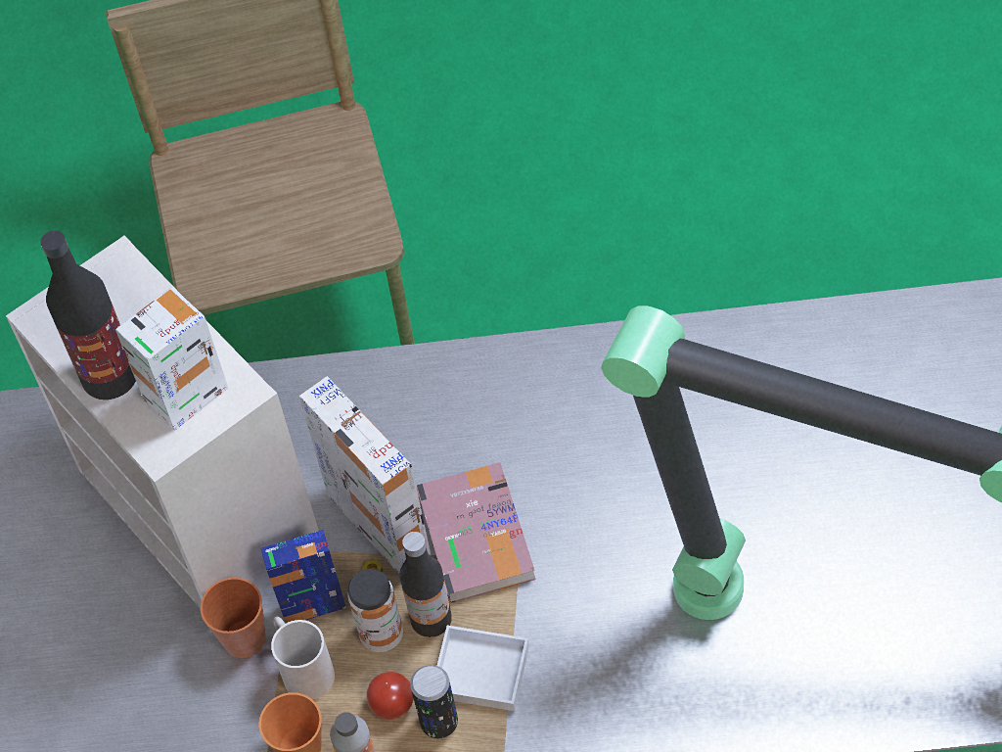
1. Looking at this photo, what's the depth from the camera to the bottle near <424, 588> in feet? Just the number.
9.6
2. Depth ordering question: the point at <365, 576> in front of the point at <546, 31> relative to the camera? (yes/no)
yes
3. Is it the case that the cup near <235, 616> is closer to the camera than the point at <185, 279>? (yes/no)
yes
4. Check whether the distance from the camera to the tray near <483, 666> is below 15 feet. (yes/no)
yes
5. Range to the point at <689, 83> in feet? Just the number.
15.7
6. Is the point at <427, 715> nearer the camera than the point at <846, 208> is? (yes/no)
yes
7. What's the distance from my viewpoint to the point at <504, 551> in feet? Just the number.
10.1
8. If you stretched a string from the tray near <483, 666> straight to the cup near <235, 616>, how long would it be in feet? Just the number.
1.2
